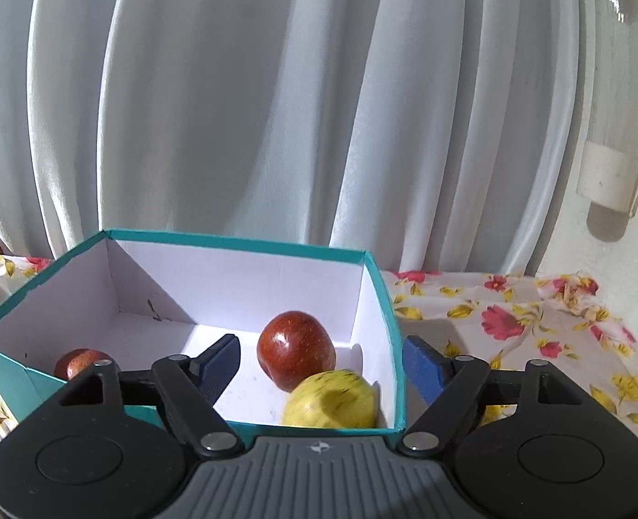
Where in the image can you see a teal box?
(17, 386)

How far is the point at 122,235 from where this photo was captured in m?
0.322

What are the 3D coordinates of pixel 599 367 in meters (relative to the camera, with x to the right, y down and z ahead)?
(0.367, 0.142, 0.321)

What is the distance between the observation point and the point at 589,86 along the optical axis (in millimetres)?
372

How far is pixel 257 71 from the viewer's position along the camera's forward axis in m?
0.385

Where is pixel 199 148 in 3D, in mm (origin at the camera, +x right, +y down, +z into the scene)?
(-157, -145, 415)

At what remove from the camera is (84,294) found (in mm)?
293

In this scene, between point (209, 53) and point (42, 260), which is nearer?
point (209, 53)

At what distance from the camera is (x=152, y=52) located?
328 mm

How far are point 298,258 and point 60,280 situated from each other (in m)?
0.233

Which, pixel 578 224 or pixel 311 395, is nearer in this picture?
pixel 311 395

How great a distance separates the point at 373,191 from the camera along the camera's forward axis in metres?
0.465

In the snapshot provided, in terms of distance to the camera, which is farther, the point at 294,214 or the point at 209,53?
the point at 294,214

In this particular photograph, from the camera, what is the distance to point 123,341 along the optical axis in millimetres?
319

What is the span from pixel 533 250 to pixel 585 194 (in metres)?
0.186

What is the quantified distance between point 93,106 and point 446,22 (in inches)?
19.14

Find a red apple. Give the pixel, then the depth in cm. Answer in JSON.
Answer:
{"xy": [296, 347], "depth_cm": 26.6}

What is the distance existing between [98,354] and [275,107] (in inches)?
13.80

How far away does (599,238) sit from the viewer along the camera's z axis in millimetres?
412

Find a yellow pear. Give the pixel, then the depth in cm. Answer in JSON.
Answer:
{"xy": [332, 402], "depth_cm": 20.8}
